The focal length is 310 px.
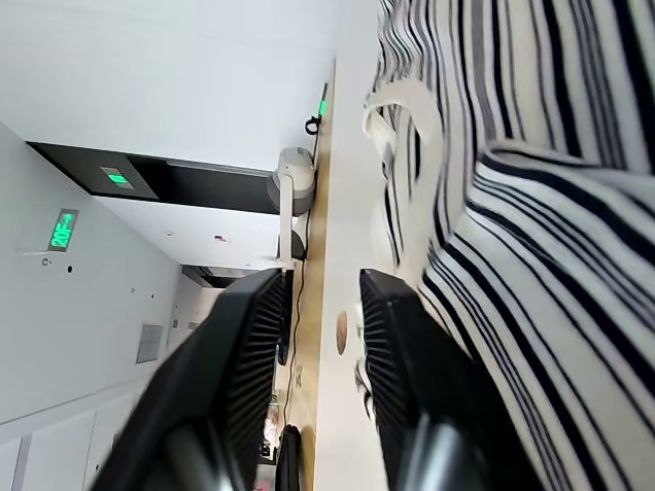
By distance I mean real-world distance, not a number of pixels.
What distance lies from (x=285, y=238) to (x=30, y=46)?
1.599 metres

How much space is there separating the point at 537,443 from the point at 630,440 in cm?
2.5

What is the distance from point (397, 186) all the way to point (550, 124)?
9.6 cm

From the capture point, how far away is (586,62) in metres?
0.085

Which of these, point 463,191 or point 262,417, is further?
point 463,191

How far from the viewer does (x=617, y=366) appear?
6.7 cm

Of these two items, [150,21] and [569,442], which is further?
[150,21]

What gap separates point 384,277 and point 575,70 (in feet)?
0.254

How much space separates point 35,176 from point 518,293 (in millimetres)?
2855

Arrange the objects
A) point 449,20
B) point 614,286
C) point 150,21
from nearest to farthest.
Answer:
point 614,286 → point 449,20 → point 150,21

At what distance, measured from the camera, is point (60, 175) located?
2.297m

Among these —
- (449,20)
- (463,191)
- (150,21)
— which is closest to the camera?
(463,191)

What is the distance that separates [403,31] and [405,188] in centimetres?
9.8

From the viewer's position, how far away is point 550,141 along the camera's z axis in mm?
91

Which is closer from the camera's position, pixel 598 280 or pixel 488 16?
pixel 598 280

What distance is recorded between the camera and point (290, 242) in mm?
697

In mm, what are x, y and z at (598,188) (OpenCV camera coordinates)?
(67, -14, 77)

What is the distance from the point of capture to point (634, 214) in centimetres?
7.0

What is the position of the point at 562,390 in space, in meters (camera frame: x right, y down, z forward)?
(0.060, 0.037, 0.078)

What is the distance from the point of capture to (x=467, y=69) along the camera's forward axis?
0.129m

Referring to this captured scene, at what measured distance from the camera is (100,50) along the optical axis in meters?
1.375

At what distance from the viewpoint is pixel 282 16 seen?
1202 millimetres

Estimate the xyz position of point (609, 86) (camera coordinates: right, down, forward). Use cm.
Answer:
(7.1, -4.0, 8.0)
